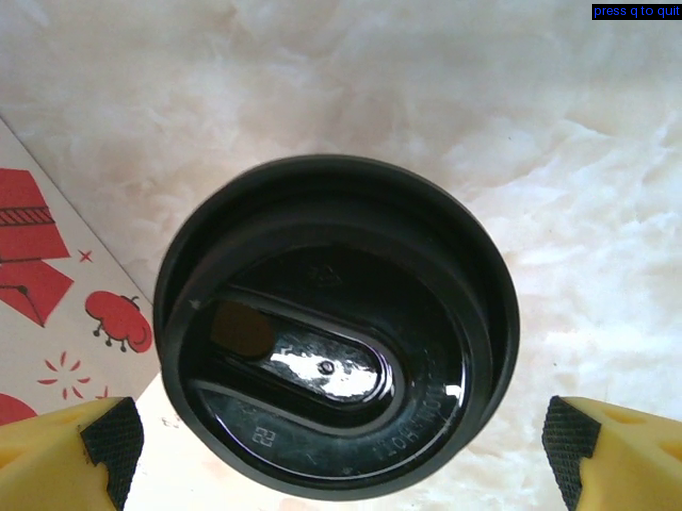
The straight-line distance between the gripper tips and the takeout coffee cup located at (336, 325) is 2 centimeters.
